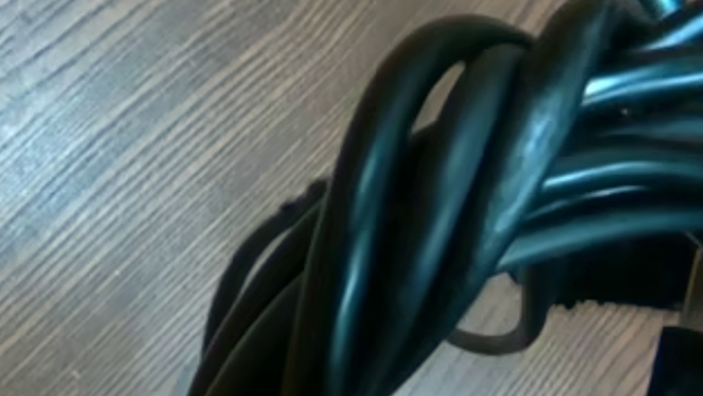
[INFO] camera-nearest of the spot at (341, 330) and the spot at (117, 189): The spot at (341, 330)
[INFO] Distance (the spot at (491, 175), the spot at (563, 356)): 30.9 cm
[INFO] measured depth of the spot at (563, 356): 36.2 cm
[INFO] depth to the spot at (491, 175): 7.6 cm
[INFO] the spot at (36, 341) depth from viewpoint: 26.2 cm
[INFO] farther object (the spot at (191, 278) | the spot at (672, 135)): The spot at (191, 278)
